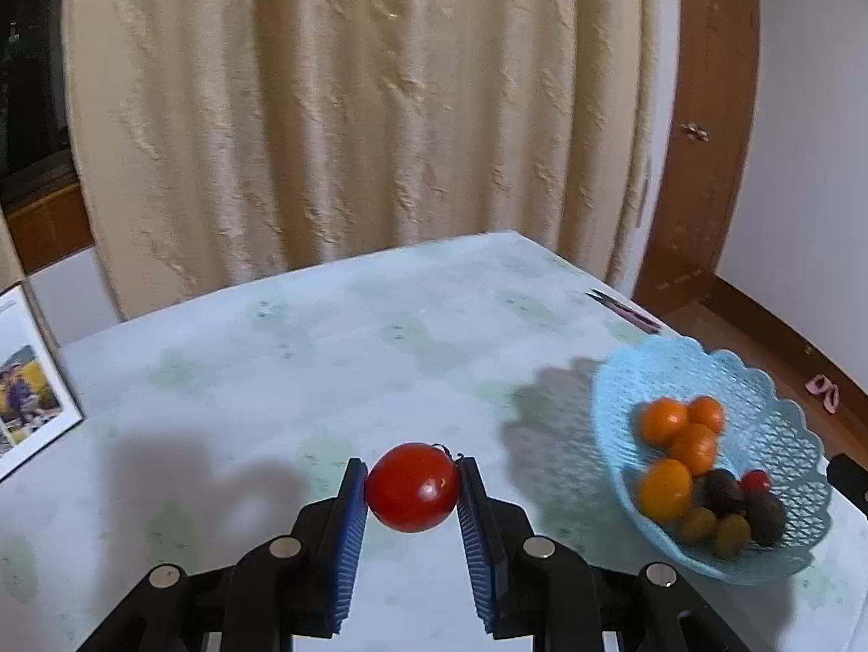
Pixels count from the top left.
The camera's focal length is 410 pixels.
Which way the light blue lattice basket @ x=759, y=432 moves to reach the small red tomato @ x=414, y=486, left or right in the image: left.
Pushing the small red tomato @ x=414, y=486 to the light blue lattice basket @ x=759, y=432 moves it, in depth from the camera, farther
